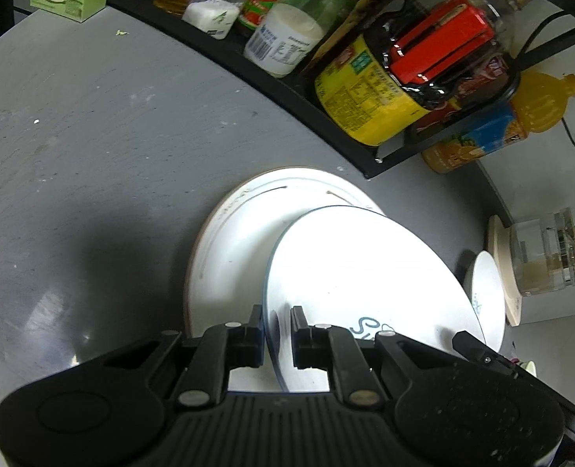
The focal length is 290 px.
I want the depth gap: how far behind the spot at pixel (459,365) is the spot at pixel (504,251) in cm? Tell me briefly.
About 37.0 cm further away.

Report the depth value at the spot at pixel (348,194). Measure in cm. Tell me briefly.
About 24.3 cm from the camera.

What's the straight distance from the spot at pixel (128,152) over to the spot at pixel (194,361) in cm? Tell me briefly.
Just about 16.8 cm.

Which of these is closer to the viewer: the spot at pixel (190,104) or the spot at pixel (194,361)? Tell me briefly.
Should be the spot at pixel (194,361).

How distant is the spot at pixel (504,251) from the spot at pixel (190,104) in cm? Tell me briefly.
They're about 55.4 cm apart.

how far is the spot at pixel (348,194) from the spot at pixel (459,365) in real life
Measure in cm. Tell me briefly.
I get 19.1 cm.

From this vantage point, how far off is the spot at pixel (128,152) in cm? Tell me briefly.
Roughly 18.1 cm.

